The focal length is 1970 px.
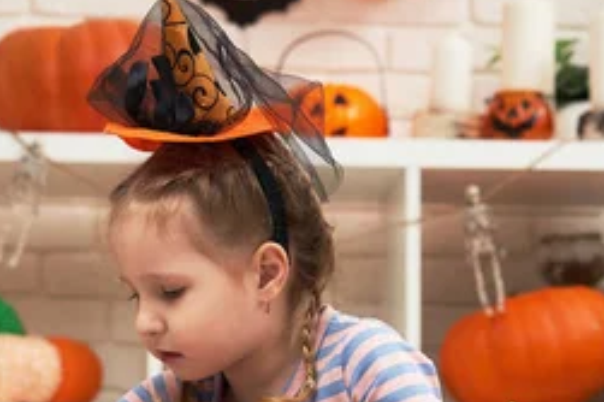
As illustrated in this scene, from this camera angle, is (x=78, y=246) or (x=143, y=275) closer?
(x=143, y=275)

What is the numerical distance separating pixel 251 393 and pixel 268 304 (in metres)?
0.11

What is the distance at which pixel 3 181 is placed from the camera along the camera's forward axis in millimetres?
3429

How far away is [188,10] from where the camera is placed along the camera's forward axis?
6.38 ft

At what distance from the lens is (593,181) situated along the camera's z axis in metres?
3.48

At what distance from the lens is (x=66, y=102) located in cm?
331

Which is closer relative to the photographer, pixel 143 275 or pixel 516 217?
pixel 143 275

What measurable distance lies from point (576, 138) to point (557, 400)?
1.50 feet

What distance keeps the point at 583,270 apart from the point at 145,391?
1.56 m

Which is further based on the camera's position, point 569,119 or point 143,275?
point 569,119

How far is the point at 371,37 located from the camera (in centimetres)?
382

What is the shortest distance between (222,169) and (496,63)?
192 centimetres

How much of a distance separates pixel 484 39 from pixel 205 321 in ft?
6.62

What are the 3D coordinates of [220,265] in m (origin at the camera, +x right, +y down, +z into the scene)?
(-0.08, 0.06, 1.94)

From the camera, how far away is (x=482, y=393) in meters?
3.37

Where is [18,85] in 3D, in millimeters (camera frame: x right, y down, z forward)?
(-480, -197, 3325)

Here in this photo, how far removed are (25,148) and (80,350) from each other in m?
0.36

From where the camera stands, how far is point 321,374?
2.00 meters

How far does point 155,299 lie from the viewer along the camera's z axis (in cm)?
193

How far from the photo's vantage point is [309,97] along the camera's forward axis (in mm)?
2101

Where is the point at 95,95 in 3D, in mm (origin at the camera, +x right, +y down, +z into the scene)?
(-211, -108, 2008)
